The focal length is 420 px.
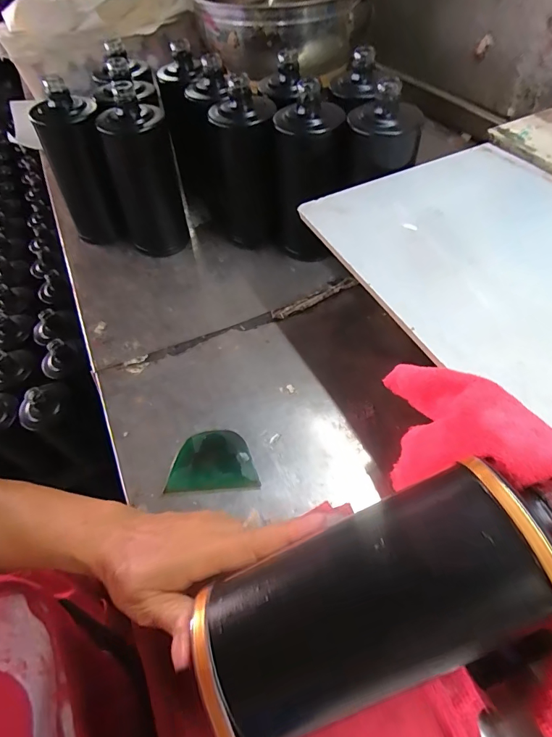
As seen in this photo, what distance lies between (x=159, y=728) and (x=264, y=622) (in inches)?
3.82

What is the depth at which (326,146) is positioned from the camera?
0.449m

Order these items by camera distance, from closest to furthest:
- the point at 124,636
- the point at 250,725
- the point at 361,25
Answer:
the point at 250,725 < the point at 124,636 < the point at 361,25

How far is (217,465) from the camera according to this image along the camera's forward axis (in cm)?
37.1

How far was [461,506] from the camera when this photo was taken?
20.4cm

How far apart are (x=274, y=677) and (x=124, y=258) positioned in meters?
0.524

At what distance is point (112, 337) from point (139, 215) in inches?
13.12

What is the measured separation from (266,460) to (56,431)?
36.7cm

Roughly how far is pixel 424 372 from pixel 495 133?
13.28 inches

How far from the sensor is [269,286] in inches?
20.97

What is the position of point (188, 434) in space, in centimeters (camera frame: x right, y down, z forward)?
(-8.4, 6.3, 39.8)

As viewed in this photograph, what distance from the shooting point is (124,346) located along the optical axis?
0.474 meters

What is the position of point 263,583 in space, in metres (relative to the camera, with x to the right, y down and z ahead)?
(-0.007, 0.111, 0.217)

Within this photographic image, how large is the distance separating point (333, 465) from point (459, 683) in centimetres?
17.3

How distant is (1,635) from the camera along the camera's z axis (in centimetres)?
25.6

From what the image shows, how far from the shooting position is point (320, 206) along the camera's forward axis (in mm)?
425

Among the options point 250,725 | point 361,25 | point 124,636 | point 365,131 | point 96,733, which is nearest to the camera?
point 250,725

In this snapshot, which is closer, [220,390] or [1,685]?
[1,685]

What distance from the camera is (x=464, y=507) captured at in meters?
0.204

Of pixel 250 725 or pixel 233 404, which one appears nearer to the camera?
pixel 250 725

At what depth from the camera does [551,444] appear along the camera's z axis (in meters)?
0.217

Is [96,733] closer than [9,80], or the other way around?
[96,733]

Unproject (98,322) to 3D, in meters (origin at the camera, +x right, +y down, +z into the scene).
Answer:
(-0.213, -0.055, 0.499)
